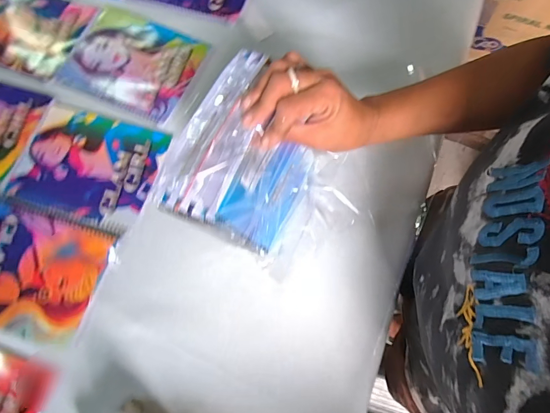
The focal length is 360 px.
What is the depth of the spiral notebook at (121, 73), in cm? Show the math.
Edge pixels: (78, 40), (188, 87)
Real size ≈ 18.1 cm
Size in pixels = sqrt((188 - 78)^2 + (87 - 40)^2) = 120 px
Distance from the camera = focal length * real size / size in pixels = 360 * 18.1 / 120 = 54.3 cm
